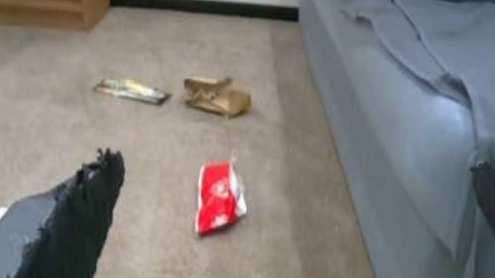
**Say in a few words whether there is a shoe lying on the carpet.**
No, there's no shoe.

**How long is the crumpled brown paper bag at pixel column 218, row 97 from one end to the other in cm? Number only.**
17.6

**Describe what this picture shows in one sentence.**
A red-and-white packet, a crumpled brown paper item and a flat yellowish wrapper lie on a beige carpet beside a surface draped in grey-blue fabric, with dark gripper fingers at the edges.

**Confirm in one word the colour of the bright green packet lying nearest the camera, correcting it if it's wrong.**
Red

